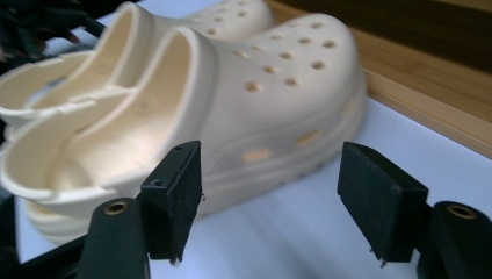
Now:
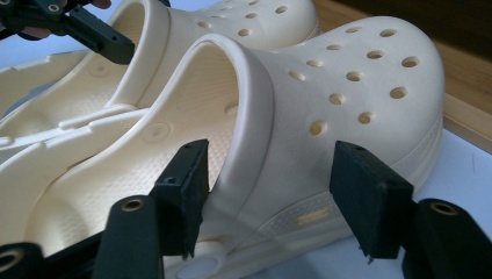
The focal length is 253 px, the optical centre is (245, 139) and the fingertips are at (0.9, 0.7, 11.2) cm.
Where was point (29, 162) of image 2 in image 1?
[48, 125]
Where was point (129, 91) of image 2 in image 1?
[123, 76]
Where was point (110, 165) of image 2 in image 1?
[108, 132]
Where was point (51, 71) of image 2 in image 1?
[65, 68]
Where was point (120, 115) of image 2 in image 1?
[116, 92]
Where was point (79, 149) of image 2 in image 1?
[85, 117]
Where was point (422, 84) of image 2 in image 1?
[338, 59]
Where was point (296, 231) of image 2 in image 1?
[245, 168]
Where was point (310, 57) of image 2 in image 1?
[255, 44]
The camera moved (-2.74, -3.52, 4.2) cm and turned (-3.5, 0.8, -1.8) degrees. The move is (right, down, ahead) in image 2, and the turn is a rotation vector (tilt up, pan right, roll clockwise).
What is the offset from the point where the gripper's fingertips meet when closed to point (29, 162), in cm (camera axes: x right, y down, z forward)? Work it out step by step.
Same point in image 1: (48, 125)
Lens distortion: small
Without the rotation = (48, 125) rotated by (3.5, -0.8, 1.8) degrees = (42, 103)
Parallax in y = 103 - 162 = -59 px
Pixels from centre = 103 - 139 = -36 px
Depth = (focal length * move down - pixels from centre * move ahead) / parallax = (253 * (-3.52) - (-36) * 4.2) / (-59) = (-890.56 - (-151.2)) / (-59) = -739.36 / (-59) = 12.5 cm
Right of the camera = (x - centre x) * depth / focal length = (29 - 245) * 12.5 / 253 = -10.7 cm
Down from the camera = (y - centre y) * depth / focal length = (162 - 139) * 12.5 / 253 = 1.1 cm
Offset = (right, down, depth) - fingertips = (-10.7, 1.1, 12.5) - (0.9, 0.7, 11.2) = (-11.6, 0.4, 1.3) cm
Is that point where the fingertips would close? no
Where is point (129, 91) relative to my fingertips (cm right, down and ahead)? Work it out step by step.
Same point in image 1: (123, 76)
Lens distortion: small
Without the rotation = (123, 76) rotated by (3.5, -0.8, 1.8) degrees = (119, 55)
Parallax in y = 55 - 91 = -36 px
Pixels from centre = 55 - 139 = -84 px
Depth = (focal length * move down - pixels from centre * move ahead) / parallax = (253 * (-3.52) - (-84) * 4.2) / (-36) = (-890.56 - (-352.8)) / (-36) = -537.76 / (-36) = 14.9 cm
Right of the camera = (x - centre x) * depth / focal length = (129 - 245) * 14.9 / 253 = -6.8 cm
Down from the camera = (y - centre y) * depth / focal length = (91 - 139) * 14.9 / 253 = -2.8 cm
Offset = (right, down, depth) - fingertips = (-6.8, -2.8, 14.9) - (0.9, 0.7, 11.2) = (-7.7, -3.5, 3.7) cm
Is that point where the fingertips would close? no
